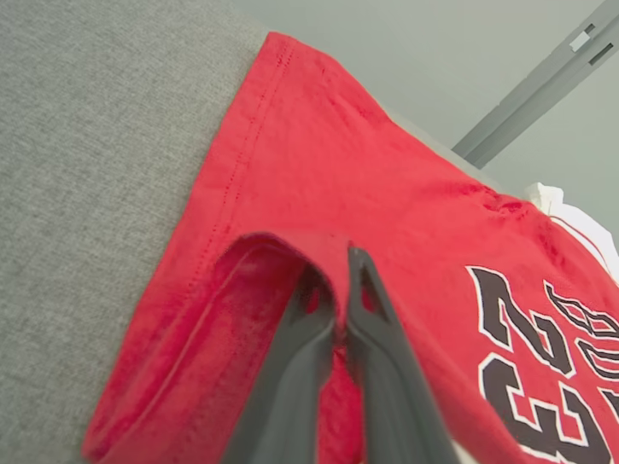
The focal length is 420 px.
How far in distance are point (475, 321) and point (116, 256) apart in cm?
15.6

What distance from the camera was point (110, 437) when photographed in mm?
101

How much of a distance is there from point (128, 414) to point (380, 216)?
0.478 ft

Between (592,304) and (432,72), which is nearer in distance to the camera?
(592,304)

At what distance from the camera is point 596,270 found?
0.309m

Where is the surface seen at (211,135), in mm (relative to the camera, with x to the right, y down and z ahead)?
(-43, -43, 186)

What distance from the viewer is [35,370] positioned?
10.3cm

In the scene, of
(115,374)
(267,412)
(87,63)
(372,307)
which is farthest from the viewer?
(87,63)

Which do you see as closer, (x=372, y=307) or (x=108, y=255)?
(x=372, y=307)

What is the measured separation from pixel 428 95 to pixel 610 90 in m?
0.266

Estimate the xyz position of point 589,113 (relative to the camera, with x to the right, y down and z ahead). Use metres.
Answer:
(0.427, -0.181, 0.616)

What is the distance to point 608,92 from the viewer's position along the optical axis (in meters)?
0.593

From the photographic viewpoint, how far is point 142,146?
162 mm

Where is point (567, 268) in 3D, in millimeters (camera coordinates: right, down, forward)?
(188, 26, 295)

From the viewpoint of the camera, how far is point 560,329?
0.240 metres

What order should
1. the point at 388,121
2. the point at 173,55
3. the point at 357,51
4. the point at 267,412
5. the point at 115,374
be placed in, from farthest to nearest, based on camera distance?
the point at 357,51, the point at 388,121, the point at 173,55, the point at 115,374, the point at 267,412

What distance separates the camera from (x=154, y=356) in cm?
11.6

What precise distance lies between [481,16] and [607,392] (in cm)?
50.1

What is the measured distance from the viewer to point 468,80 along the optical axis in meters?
0.605

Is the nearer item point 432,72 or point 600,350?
point 600,350

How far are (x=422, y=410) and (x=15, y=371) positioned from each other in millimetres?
96

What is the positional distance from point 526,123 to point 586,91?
0.090 meters

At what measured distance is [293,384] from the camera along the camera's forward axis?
0.068 meters
